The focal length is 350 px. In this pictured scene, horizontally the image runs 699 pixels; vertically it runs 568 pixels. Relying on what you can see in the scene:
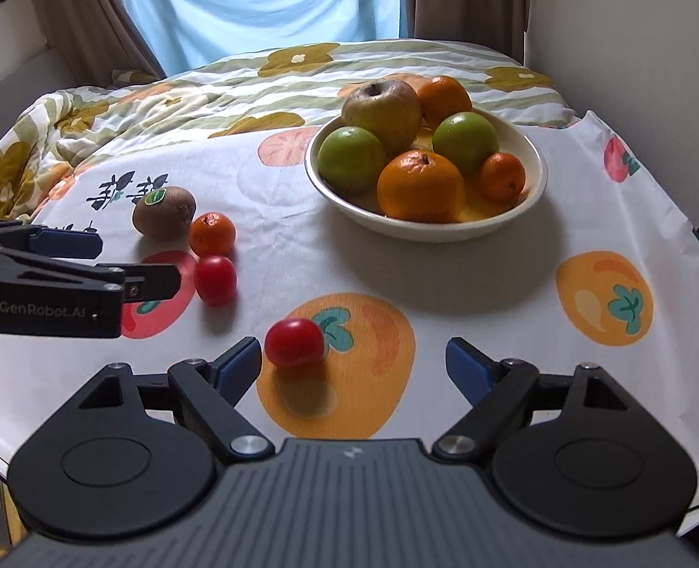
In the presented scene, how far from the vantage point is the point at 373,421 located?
0.177 m

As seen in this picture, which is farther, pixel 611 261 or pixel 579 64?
pixel 579 64

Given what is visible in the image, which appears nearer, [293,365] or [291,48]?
[293,365]

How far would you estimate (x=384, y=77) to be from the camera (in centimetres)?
86.2

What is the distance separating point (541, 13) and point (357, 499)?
4.882 ft

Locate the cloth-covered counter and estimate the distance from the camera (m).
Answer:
(512, 309), 0.207 m

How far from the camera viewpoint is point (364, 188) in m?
0.257

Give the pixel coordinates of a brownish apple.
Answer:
[385, 106]

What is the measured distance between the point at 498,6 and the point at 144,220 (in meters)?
1.514

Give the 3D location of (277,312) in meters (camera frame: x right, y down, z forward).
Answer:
(-0.046, 0.019, 0.224)

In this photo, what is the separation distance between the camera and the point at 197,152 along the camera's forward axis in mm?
367

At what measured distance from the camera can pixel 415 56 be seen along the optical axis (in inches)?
36.81

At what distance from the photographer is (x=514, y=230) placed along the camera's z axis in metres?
0.247

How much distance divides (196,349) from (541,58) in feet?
4.734

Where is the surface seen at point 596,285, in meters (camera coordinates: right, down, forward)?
(0.177, 0.005, 0.208)

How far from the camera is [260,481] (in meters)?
0.049

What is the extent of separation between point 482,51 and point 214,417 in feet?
4.490

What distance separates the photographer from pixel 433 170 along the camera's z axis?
212mm

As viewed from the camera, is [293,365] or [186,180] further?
[186,180]
